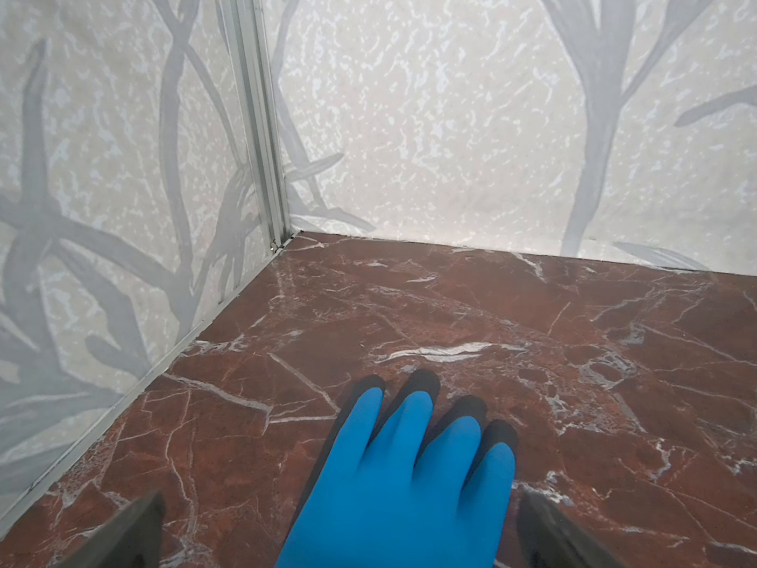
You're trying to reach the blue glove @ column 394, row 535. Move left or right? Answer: Right.
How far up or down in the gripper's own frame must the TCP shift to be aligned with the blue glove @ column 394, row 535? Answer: 0.077 m down.
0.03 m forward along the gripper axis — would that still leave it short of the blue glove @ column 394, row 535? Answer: Yes.
